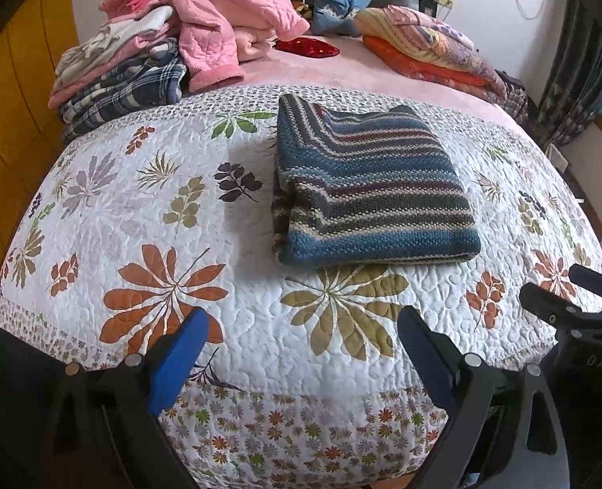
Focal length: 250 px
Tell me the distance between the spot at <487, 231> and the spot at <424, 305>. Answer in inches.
It's about 7.5 inches.
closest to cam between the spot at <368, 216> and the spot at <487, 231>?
Closer: the spot at <368, 216>
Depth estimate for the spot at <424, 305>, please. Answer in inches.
The depth is 10.0 inches.
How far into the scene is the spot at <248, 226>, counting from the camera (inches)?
That's 11.8 inches.
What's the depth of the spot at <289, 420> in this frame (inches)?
7.2 inches, roughly.
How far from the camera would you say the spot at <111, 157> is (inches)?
It's roughly 15.3 inches from the lens.
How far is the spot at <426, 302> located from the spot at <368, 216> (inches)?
Close to 4.8 inches.
